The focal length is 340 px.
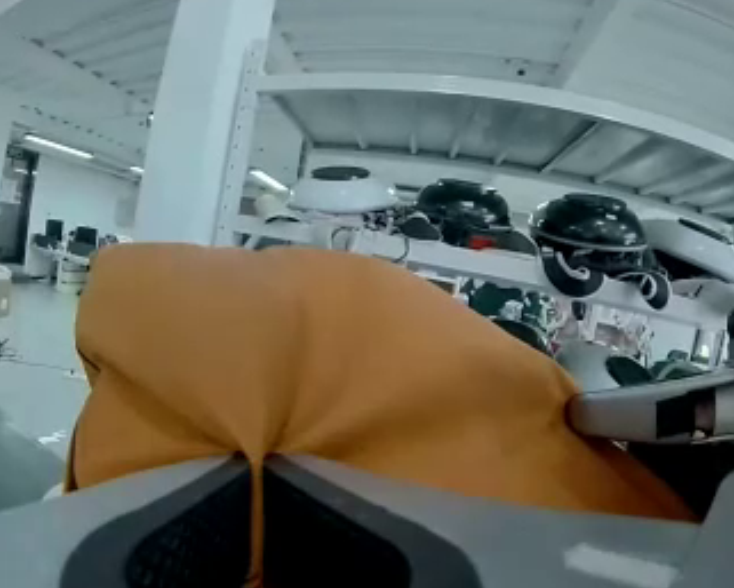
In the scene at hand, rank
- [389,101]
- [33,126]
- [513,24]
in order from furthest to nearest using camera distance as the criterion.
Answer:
[33,126]
[513,24]
[389,101]

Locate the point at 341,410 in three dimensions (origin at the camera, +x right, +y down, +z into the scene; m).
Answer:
(-0.007, 0.040, 0.118)

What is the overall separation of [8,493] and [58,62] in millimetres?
3391

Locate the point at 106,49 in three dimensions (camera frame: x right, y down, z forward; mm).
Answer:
(-1958, -2069, 1895)

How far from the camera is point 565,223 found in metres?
0.929

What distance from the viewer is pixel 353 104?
0.969 metres

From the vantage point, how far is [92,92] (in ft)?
8.187

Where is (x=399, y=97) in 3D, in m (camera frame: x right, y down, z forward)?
(0.108, -0.517, 0.875)

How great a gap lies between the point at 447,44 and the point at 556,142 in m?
1.507

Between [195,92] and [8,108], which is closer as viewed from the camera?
[195,92]

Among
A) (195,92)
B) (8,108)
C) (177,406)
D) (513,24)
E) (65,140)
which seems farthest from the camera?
(65,140)

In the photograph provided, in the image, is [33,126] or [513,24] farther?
[33,126]

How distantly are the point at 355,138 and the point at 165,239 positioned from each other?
2.792ft

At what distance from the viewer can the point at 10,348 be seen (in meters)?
2.052

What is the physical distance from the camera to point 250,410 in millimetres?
102

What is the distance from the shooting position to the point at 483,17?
172.9 cm

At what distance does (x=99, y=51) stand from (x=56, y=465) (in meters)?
3.104

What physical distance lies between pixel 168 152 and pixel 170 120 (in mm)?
99

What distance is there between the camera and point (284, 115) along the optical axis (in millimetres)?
1104

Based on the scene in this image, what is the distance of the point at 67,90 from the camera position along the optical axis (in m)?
2.384

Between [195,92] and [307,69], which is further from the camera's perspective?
[307,69]

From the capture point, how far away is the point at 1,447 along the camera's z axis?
89.2cm

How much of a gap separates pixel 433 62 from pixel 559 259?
2.151 metres
